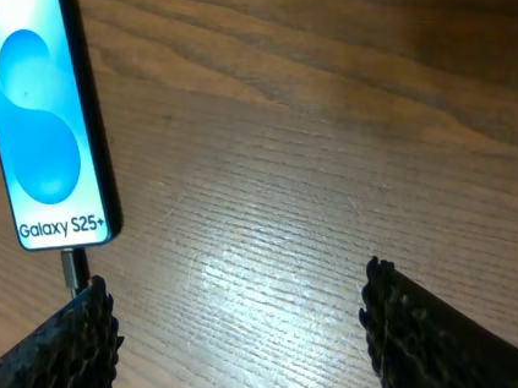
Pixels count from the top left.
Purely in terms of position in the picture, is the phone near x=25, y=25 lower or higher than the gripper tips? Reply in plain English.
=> The phone near x=25, y=25 is higher in the picture.
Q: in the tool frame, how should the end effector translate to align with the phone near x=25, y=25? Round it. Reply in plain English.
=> About 11 cm left and 5 cm up.
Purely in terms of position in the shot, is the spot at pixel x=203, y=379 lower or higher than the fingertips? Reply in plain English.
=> In the shot, the spot at pixel x=203, y=379 appears lower than the fingertips.
